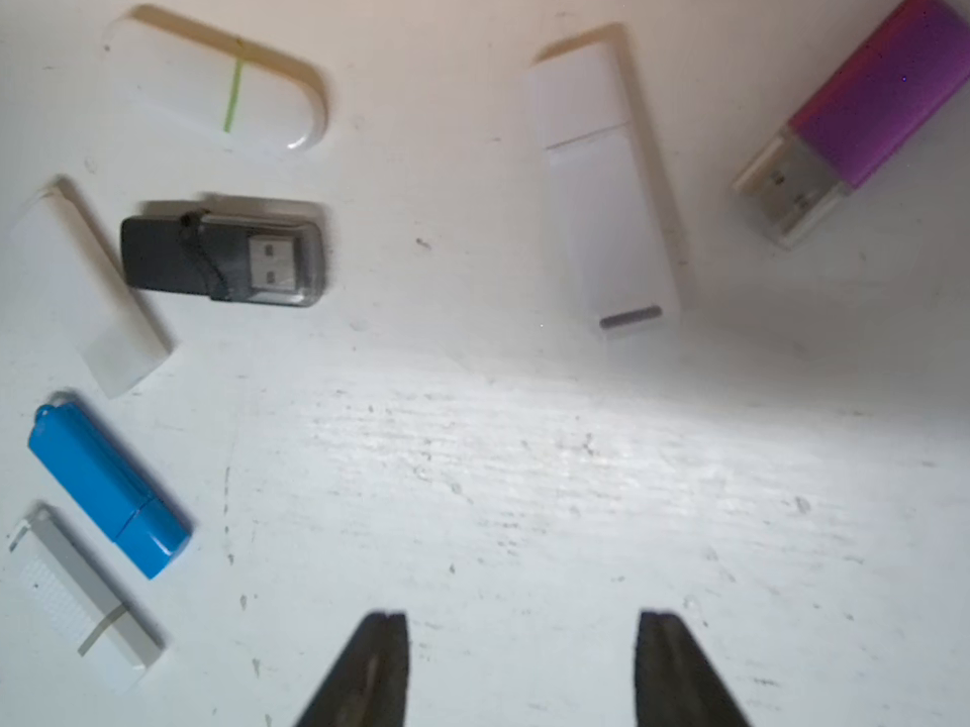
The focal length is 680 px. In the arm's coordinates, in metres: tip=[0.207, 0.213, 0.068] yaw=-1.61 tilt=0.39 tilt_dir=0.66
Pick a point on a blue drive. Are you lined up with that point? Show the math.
Blue drive: at (74, 450)
Spot straight below the gripper: (574, 456)
Offset right in the image ≈ -0.134 m
Offset up in the image ≈ -0.011 m
Image right, in the arm's axes = (cos(yaw), sin(yaw)) = (cos(-1.61), sin(-1.61)) = (-0.039, -0.999)
Image up, in the arm's axes = (-sin(yaw), cos(yaw)) = (0.999, -0.039)
Move = offset right × image right + offset up × image up = -0.134 × (-0.039, -0.999) + (-0.011) × (0.999, -0.039) = (-0.006, 0.134) m
New position = tip + move = (0.207, 0.213) + (-0.006, 0.134) = (0.201, 0.347) m
Distance to move = √((-0.006)² + 0.134²) = 0.134 m
Lined up (within 0.02 m)? 0.134 ≥ 0.02, so no
